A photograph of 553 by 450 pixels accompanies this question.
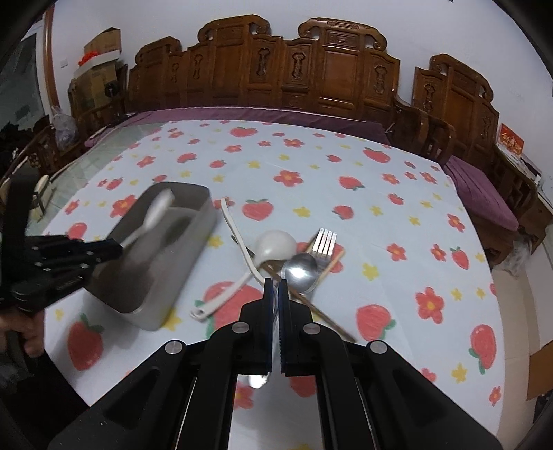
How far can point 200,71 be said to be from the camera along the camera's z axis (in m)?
1.090

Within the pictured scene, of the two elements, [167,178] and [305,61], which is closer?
[167,178]

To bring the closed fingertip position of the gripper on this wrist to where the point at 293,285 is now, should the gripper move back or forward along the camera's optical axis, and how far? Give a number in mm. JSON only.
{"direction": "forward", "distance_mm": 109}

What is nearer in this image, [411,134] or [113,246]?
[113,246]

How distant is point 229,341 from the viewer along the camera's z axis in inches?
2.76

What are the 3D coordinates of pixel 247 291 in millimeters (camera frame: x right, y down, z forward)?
(-33, 69, 247)

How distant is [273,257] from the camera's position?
0.265 metres

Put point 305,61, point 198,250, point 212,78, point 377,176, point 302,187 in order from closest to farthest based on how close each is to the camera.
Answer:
point 198,250, point 302,187, point 377,176, point 305,61, point 212,78

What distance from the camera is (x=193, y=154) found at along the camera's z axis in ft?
1.571

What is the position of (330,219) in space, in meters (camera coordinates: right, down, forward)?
(0.087, -0.023, 0.332)

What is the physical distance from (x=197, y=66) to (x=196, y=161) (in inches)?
48.21

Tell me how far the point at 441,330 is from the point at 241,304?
0.890 feet

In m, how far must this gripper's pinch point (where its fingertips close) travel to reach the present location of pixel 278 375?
0.119

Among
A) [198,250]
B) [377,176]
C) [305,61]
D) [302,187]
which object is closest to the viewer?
[198,250]

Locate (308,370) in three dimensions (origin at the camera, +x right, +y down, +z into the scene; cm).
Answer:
(1.2, 5.1, 6.7)

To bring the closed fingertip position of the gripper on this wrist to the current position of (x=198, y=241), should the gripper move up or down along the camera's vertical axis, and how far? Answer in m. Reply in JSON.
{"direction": "up", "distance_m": 0.026}

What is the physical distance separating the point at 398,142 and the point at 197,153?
81.8 centimetres

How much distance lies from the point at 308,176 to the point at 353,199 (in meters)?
0.104

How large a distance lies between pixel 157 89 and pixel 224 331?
6.174 feet

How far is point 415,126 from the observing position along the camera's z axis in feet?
1.966

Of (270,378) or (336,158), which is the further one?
(336,158)

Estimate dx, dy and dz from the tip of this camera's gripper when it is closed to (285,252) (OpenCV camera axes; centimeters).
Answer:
(1.1, -1.2, 13.8)

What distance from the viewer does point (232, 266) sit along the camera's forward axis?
0.271 meters

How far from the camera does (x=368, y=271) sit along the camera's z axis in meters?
0.267

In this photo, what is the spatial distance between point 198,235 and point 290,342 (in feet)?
0.730

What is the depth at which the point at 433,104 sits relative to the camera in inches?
32.46

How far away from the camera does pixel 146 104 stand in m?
1.300
